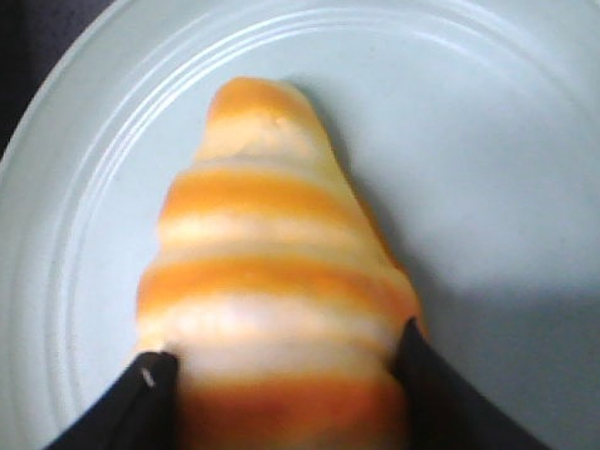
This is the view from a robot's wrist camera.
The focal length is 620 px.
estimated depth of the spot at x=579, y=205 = 14 centimeters
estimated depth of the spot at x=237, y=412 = 10 centimeters
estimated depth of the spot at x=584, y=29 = 13 centimeters
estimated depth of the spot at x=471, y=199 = 15 centimeters
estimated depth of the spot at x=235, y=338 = 10 centimeters
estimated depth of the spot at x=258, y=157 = 13 centimeters
